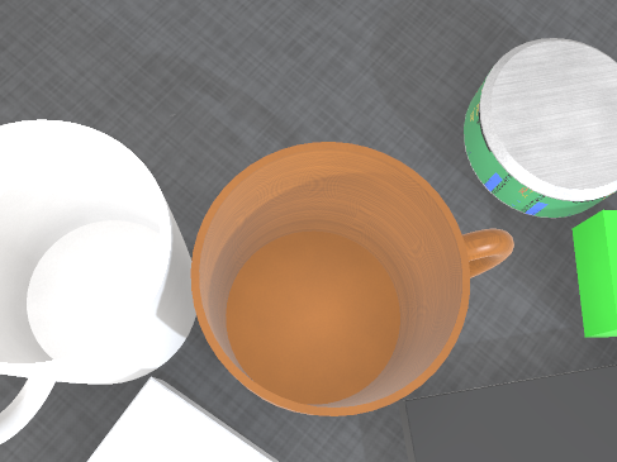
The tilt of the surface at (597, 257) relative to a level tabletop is 90 degrees.
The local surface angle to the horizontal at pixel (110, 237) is 0 degrees.
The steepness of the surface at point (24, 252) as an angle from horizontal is 88 degrees.
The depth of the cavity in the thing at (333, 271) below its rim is 9.2 cm.
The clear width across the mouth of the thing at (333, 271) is 8.5 cm.
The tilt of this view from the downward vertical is 17 degrees.
